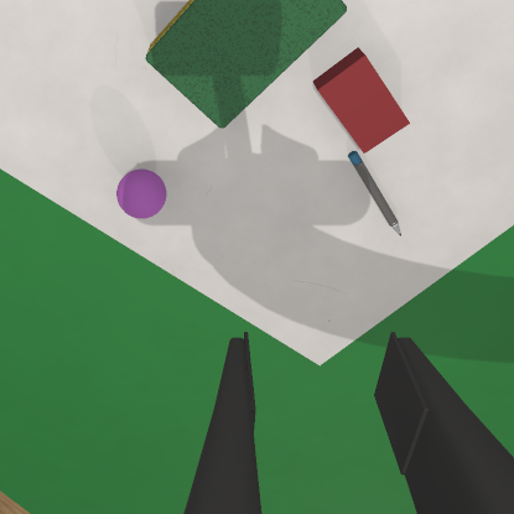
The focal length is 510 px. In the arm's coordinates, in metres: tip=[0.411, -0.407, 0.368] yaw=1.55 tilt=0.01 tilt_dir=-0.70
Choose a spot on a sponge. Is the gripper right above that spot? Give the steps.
Sponge: at (245, 24)
Spot straight below the gripper: (236, 19)
Error right in the image: about 0.006 m
Error up in the image: about -0.003 m
Image right, in the arm's axes = (cos(yaw), sin(yaw)) = (cos(1.55), sin(1.55)) = (0.021, 1.000)
Image up, in the arm's axes = (-sin(yaw), cos(yaw)) = (-1.000, 0.021)
Move = error right * image right + error up * image up = 0.006 * (0.021, 1.000) + (-0.003) * (-1.000, 0.021) = (0.003, 0.006) m
New position = tip + move = (0.411, -0.407) + (0.003, 0.006) = (0.414, -0.401) m
Length of the move = sqrt(0.003^2 + 0.006^2) = 0.007 m
Lined up (within 0.02 m)? 0.007 < 0.02, so yes
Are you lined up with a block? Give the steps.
Block: at (361, 100)
Spot straight below the gripper: (236, 19)
Error right in the image: about 0.092 m
Error up in the image: about -0.058 m
Image right, in the arm's axes = (cos(yaw), sin(yaw)) = (cos(1.55), sin(1.55)) = (0.021, 1.000)
Image up, in the arm's axes = (-sin(yaw), cos(yaw)) = (-1.000, 0.021)
Move = error right * image right + error up * image up = 0.092 * (0.021, 1.000) + (-0.058) * (-1.000, 0.021) = (0.060, 0.091) m
New position = tip + move = (0.411, -0.407) + (0.060, 0.091) = (0.471, -0.316) m
Length of the move = sqrt(0.060^2 + 0.091^2) = 0.109 m
Lined up (within 0.02 m)? 0.109 >= 0.02, so no
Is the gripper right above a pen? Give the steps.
Pen: at (374, 191)
Spot straight below the gripper: (236, 19)
Error right in the image: about 0.120 m
Error up in the image: about -0.140 m
Image right, in the arm's axes = (cos(yaw), sin(yaw)) = (cos(1.55), sin(1.55)) = (0.021, 1.000)
Image up, in the arm's axes = (-sin(yaw), cos(yaw)) = (-1.000, 0.021)
Move = error right * image right + error up * image up = 0.120 * (0.021, 1.000) + (-0.140) * (-1.000, 0.021) = (0.143, 0.117) m
New position = tip + move = (0.411, -0.407) + (0.143, 0.117) = (0.554, -0.290) m
Length of the move = sqrt(0.143^2 + 0.117^2) = 0.185 m
Lined up (within 0.02 m)? 0.185 >= 0.02, so no
